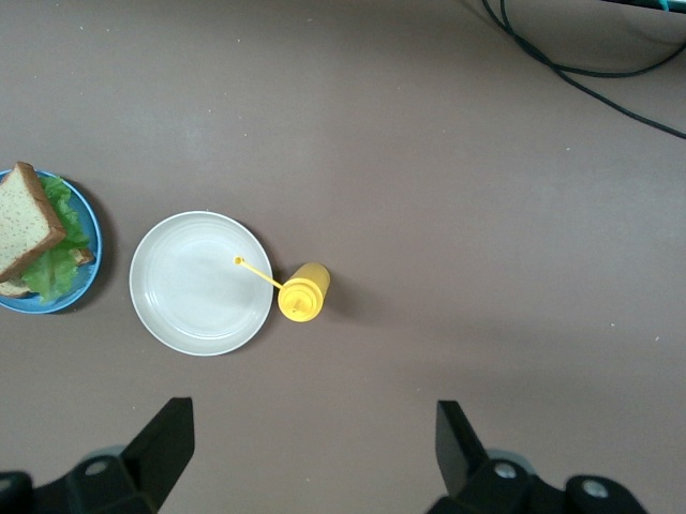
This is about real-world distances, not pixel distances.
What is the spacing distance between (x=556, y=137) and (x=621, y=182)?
0.349ft

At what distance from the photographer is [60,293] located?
22.45 inches

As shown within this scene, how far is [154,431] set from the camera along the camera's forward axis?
12.4 centimetres

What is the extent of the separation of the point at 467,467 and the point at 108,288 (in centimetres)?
60.8

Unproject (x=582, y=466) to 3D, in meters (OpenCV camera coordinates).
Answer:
(0.342, 0.300, 0.593)

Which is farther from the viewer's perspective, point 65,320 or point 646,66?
point 65,320

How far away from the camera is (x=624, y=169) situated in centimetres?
54.9

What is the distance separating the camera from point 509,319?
0.58 meters

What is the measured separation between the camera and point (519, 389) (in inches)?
23.04

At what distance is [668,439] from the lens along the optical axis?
0.58 metres

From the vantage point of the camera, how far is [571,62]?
536 mm

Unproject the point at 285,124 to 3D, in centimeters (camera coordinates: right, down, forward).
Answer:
(-8.1, -18.1, 55.8)

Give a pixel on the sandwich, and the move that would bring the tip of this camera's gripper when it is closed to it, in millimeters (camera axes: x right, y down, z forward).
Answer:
(27,226), offset (-391, -100, 354)

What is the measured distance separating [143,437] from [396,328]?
0.48 metres

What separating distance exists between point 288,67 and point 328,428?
507 mm

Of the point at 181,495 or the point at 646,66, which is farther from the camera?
the point at 181,495

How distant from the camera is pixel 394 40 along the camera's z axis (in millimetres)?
542
